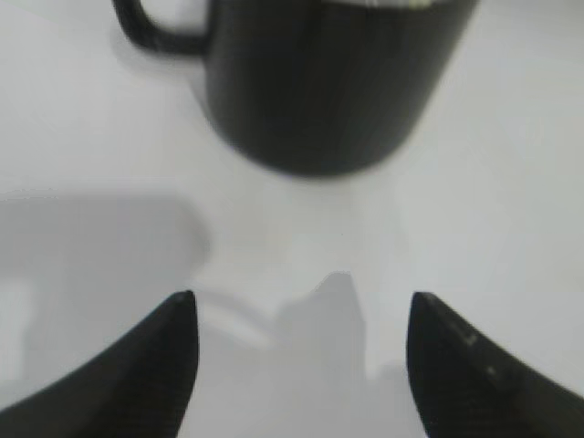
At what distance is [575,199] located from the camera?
0.177m

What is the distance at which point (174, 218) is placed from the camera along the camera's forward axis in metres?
0.160

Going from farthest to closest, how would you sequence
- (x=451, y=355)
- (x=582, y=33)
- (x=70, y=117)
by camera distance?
(x=582, y=33), (x=70, y=117), (x=451, y=355)

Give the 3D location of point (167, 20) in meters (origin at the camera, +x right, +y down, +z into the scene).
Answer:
(-0.055, -0.081, 0.199)

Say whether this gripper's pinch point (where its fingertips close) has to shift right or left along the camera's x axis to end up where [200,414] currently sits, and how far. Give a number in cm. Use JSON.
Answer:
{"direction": "left", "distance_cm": 3.0}

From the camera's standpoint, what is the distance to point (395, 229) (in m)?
0.165

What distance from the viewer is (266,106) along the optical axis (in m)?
0.142

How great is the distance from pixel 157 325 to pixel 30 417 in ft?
0.109

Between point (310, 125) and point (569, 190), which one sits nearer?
point (310, 125)

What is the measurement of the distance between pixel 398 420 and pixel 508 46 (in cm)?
17.0

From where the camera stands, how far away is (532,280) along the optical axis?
0.531 ft

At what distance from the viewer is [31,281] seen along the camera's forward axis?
0.481 feet

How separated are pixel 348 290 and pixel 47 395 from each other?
10.1 cm

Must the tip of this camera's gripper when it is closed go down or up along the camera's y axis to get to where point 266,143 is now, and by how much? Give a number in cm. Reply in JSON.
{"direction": "up", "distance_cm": 5.3}

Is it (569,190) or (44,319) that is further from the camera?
(569,190)

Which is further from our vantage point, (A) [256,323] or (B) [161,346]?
(A) [256,323]

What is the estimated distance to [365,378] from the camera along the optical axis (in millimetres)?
143

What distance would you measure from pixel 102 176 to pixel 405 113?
111 mm

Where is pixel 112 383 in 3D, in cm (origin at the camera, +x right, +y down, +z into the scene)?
(-3.0, 3.0, 7.5)

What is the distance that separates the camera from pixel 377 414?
139mm

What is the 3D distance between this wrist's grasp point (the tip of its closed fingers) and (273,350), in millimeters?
30

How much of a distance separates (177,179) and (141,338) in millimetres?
85

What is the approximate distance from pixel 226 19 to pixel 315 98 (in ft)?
0.110

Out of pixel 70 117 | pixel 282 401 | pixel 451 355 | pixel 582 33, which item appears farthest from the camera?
pixel 582 33

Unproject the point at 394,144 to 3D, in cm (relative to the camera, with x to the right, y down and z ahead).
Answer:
(3.9, -2.3, 17.2)

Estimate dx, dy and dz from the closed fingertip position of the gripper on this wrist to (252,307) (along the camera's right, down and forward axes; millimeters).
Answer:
(-16, 3, 29)

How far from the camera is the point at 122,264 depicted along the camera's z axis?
5.96 inches
